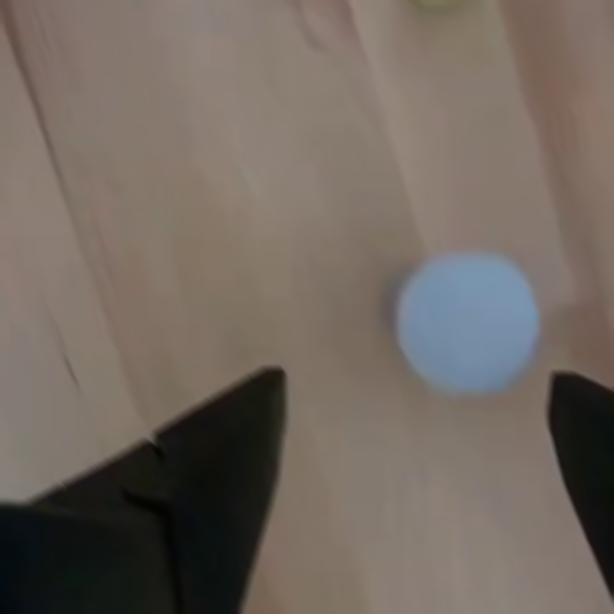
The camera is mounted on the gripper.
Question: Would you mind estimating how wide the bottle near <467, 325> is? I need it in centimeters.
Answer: ~2.6 cm

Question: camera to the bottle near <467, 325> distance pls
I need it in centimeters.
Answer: ~9.7 cm

